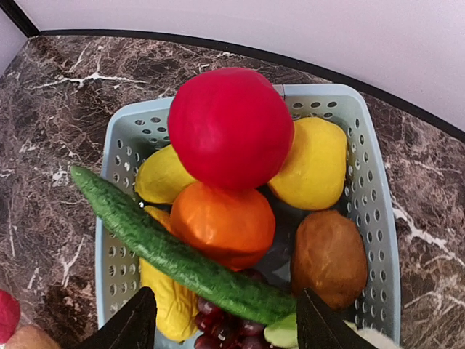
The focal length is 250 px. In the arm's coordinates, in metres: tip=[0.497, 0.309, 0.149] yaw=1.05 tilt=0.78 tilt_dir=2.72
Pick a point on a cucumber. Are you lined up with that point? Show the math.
Cucumber: at (254, 301)
Where the gripper would land if lowered straight down: (235, 287)
Offset right in the image: about 0.011 m
Offset up in the image: about -0.010 m
Image right, in the arm's axes = (cos(yaw), sin(yaw)) = (cos(1.05), sin(1.05)) = (0.498, 0.867)
Image up, in the arm's axes = (-sin(yaw), cos(yaw)) = (-0.867, 0.498)
Move = offset right * image right + offset up * image up = 0.011 * (0.498, 0.867) + (-0.010) * (-0.867, 0.498) = (0.014, 0.005) m
New position = tip + move = (0.497, 0.309) + (0.014, 0.005) = (0.511, 0.314) m
Distance to move = sqrt(0.014^2 + 0.005^2) = 0.015 m
Lined up (within 0.02 m)? 0.015 < 0.02, so yes
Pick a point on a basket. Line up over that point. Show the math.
Basket: at (136, 131)
Where the gripper would land if lowered straight down: (235, 287)
Offset right in the image: about -0.088 m
Offset up in the image: about 0.125 m
Image right, in the arm's axes = (cos(yaw), sin(yaw)) = (cos(1.05), sin(1.05)) = (0.498, 0.867)
Image up, in the arm's axes = (-sin(yaw), cos(yaw)) = (-0.867, 0.498)
Move = offset right * image right + offset up * image up = -0.088 * (0.498, 0.867) + 0.125 * (-0.867, 0.498) = (-0.152, -0.014) m
New position = tip + move = (0.497, 0.309) + (-0.152, -0.014) = (0.345, 0.295) m
Distance to move = sqrt((-0.152)^2 + (-0.014)^2) = 0.153 m
Lined up before moving (within 0.02 m)? 0.153 >= 0.02, so no
